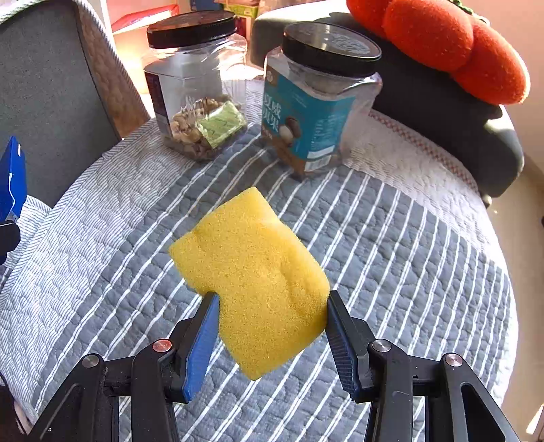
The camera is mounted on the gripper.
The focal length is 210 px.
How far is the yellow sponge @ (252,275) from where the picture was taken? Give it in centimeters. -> 11.4
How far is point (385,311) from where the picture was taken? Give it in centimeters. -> 21.1
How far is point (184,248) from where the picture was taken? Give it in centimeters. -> 12.1
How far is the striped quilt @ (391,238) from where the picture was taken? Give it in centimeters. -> 24.6
